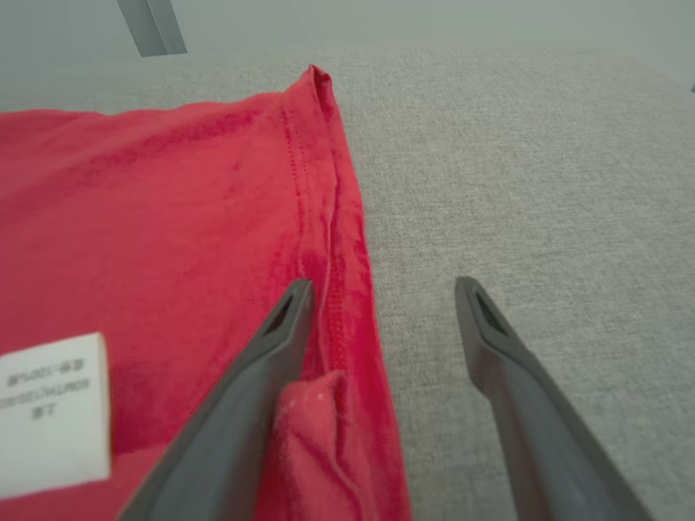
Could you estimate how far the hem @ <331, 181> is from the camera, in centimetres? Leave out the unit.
14.8
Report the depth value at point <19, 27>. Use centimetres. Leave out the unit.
53.0
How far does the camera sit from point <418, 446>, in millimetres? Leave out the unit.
91
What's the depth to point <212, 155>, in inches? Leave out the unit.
6.5
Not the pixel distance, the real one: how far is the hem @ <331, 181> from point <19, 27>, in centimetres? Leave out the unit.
69.2
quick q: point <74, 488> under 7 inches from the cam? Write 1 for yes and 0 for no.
1
